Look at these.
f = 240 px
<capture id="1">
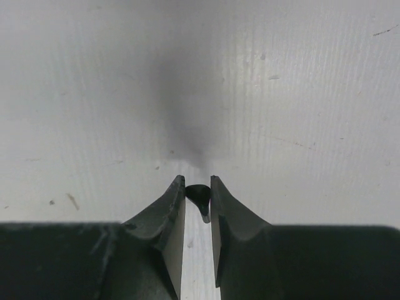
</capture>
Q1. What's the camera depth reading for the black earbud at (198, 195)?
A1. approximately 0.144 m

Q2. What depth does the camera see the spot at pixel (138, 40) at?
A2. approximately 0.138 m

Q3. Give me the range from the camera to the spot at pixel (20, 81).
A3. approximately 0.145 m

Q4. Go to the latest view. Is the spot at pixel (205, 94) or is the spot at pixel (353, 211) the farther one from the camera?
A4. the spot at pixel (353, 211)

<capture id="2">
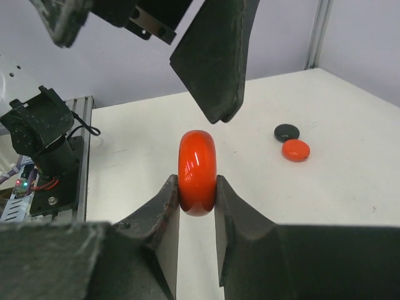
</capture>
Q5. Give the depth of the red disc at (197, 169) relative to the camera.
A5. approximately 0.119 m

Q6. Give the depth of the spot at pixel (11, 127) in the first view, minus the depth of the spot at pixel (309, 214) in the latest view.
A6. -0.195 m

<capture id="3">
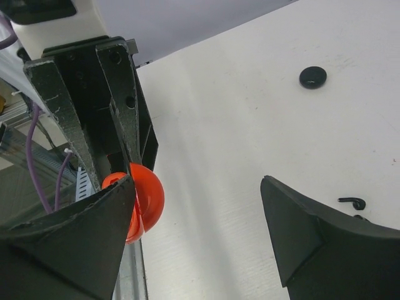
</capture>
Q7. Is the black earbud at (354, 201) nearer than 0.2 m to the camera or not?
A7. no

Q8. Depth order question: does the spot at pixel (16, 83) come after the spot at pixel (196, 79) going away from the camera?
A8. no

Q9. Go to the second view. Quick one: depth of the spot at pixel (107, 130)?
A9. approximately 0.548 m

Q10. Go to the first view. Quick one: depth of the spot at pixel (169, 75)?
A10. approximately 0.146 m

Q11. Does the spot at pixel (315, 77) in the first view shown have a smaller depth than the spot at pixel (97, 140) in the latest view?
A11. yes

